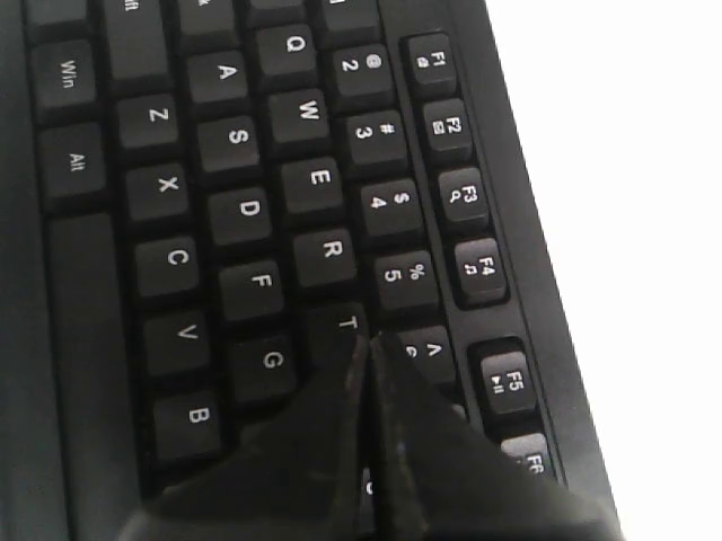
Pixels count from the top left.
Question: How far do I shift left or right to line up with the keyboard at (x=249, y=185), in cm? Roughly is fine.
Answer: left: 3 centimetres

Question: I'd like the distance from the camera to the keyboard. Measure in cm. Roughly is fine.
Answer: 14 centimetres

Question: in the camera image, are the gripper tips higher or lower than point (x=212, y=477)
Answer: higher

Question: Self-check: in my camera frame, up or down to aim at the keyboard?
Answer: up

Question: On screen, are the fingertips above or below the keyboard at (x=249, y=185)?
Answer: below

